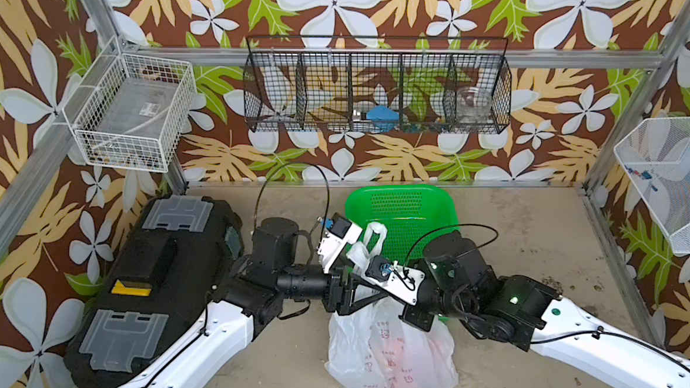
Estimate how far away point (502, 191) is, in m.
1.234
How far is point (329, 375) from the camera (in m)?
0.743
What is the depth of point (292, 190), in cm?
123.4
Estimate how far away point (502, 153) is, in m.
1.192
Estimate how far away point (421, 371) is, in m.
0.782
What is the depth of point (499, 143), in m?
1.167
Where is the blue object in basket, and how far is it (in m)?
(383, 117), 0.968 m
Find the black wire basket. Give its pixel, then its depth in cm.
(336, 84), 100.1 cm
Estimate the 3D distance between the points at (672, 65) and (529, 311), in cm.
79.8
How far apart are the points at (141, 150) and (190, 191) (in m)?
0.455
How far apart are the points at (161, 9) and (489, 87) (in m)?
0.721
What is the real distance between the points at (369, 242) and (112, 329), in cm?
47.6
